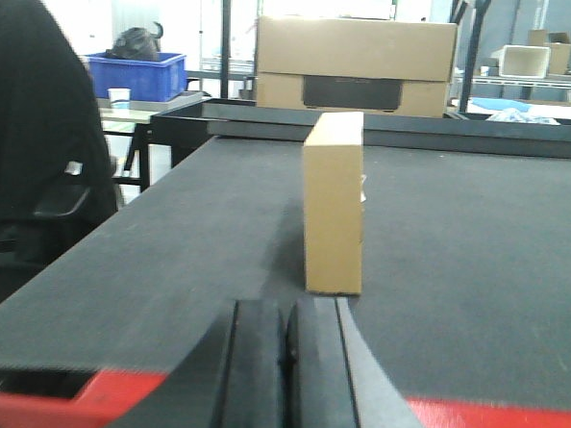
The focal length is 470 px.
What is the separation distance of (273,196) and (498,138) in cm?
67.1

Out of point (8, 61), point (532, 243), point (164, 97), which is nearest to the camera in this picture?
point (532, 243)

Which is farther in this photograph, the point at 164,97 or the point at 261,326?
the point at 164,97

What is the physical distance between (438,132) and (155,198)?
732 millimetres

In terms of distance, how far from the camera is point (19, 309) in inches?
17.22

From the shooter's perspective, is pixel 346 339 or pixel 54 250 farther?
pixel 54 250

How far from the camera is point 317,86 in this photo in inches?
46.18

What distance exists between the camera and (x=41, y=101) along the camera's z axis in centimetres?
111.1

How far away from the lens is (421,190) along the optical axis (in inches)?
33.22

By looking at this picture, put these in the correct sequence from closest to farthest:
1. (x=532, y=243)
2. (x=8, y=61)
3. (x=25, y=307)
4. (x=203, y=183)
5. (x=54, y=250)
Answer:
(x=25, y=307)
(x=532, y=243)
(x=203, y=183)
(x=8, y=61)
(x=54, y=250)

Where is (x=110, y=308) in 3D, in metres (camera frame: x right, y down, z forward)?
(-0.162, 0.087, 0.444)

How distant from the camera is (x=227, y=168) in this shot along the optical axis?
3.057 feet

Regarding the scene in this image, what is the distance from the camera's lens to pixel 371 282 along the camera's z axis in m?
0.52

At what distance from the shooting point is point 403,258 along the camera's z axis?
578mm

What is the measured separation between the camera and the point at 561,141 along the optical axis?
1144 mm

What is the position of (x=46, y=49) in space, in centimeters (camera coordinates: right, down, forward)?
(-56.5, -38.9, 111.3)

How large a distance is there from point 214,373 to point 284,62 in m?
1.14

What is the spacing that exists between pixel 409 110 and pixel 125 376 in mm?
1033

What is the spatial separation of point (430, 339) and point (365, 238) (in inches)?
8.84

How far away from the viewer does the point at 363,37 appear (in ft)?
3.68

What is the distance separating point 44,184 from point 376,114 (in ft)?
2.66

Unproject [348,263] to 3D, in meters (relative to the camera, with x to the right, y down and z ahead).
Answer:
(0.062, 0.048, 0.470)

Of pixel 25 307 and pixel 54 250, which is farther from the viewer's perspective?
pixel 54 250
